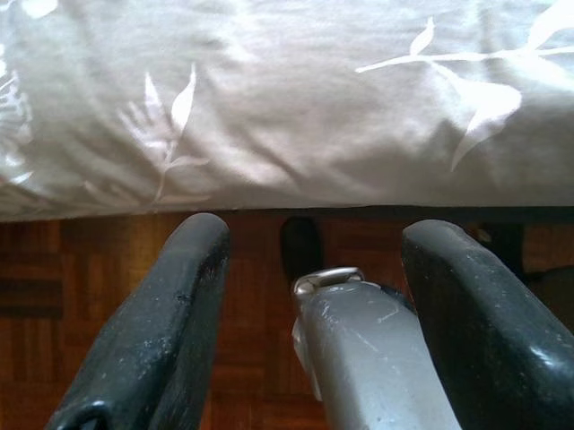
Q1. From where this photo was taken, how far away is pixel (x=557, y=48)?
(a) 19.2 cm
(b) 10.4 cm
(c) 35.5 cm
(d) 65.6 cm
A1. (a)

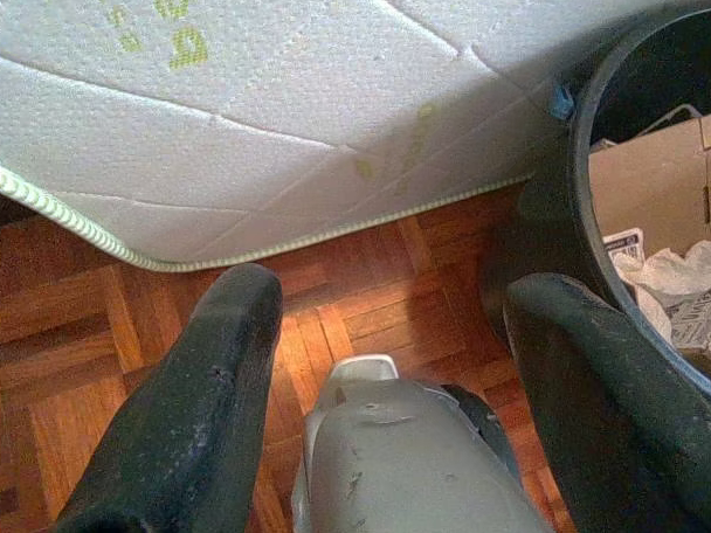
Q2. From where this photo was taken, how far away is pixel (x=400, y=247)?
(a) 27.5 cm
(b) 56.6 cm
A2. (b)

